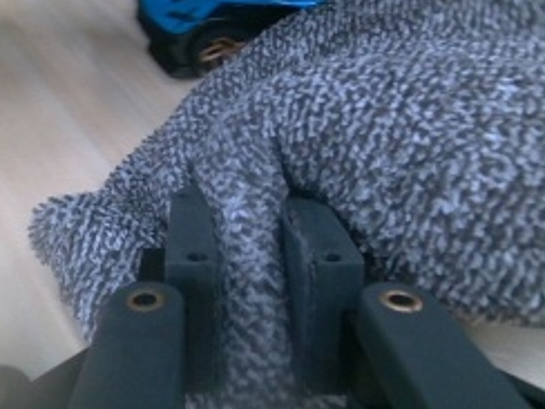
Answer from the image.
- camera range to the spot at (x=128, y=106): 6.0 inches
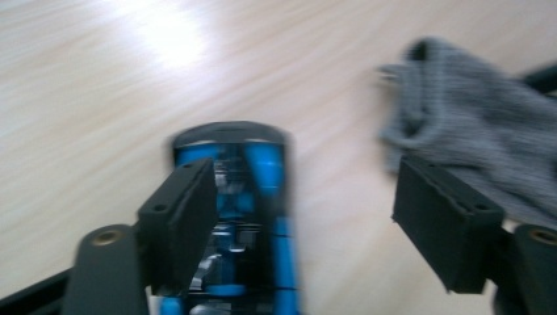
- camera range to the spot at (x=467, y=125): 7.4 inches
